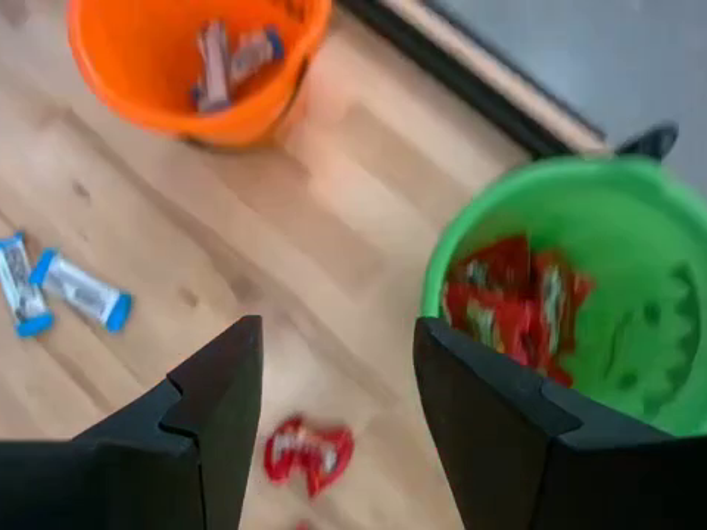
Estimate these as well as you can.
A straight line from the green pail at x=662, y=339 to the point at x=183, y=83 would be 0.400m long.
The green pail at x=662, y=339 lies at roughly 0.310m from the camera.
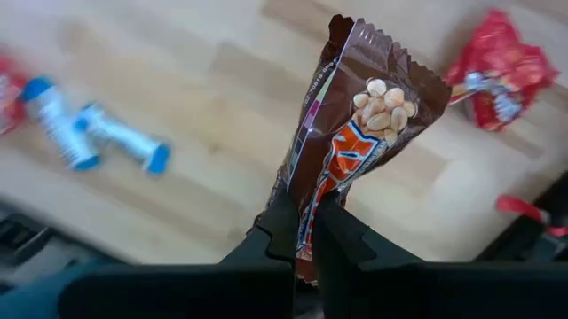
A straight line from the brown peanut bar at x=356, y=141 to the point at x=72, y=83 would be 0.284m long.
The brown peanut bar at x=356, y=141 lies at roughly 0.085m from the camera.
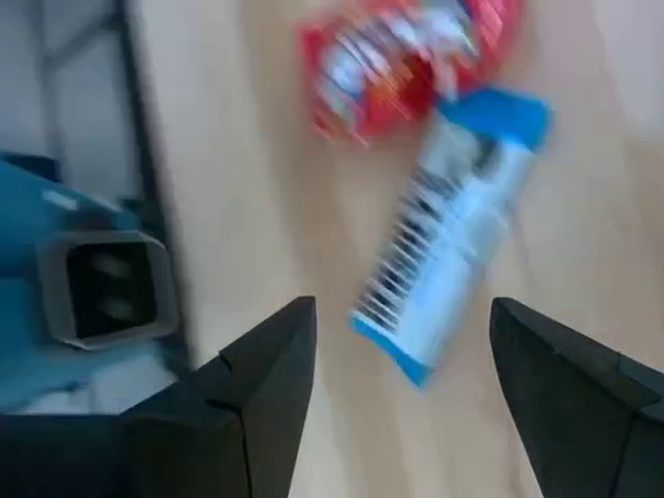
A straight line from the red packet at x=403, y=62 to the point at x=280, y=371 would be 0.097m long.
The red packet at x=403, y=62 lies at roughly 0.131m from the camera.
